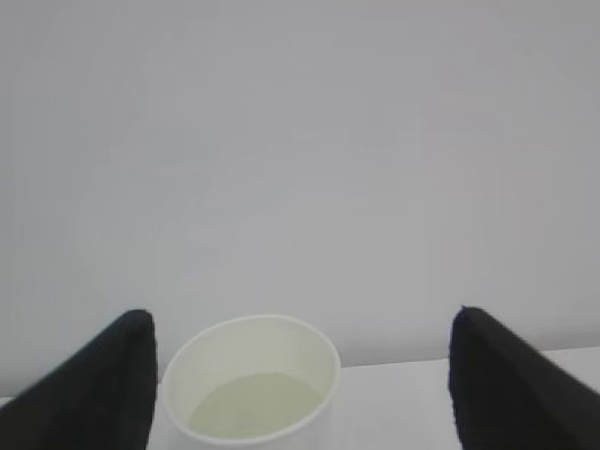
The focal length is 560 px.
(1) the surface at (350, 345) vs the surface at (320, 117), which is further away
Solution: The surface at (350, 345) is further.
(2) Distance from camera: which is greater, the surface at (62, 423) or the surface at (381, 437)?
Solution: The surface at (381, 437) sits farther back.
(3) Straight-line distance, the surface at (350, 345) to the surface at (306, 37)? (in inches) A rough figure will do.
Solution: That's roughly 10 in.
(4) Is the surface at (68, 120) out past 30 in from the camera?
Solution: no
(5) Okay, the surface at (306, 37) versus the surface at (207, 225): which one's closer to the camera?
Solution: The surface at (306, 37).
